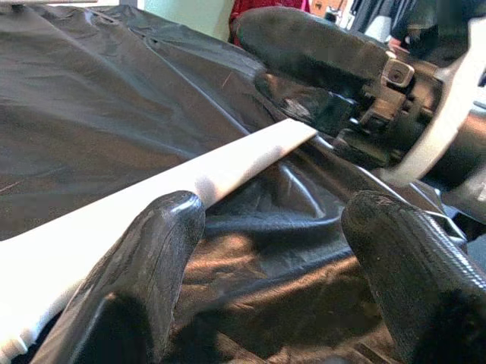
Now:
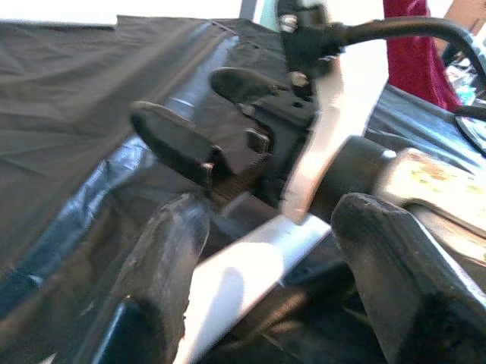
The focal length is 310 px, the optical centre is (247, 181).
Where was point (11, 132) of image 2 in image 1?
out of view
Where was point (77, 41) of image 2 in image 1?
out of view
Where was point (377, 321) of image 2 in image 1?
on the gripper
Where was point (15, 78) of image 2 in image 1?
out of view
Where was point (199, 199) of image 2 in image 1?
on the gripper
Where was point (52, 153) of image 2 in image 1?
out of view
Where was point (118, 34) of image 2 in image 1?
out of view
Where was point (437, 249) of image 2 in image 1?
on the gripper
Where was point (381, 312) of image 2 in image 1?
on the gripper
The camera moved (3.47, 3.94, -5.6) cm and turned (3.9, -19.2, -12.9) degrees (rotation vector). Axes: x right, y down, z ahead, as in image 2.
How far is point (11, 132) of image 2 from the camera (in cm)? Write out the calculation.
Match in image 1: out of view, so can't triangulate
Depth by eye: about 24.8 cm
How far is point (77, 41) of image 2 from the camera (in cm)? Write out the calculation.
Match in image 1: out of view, so can't triangulate
Depth by eye: about 45.4 cm
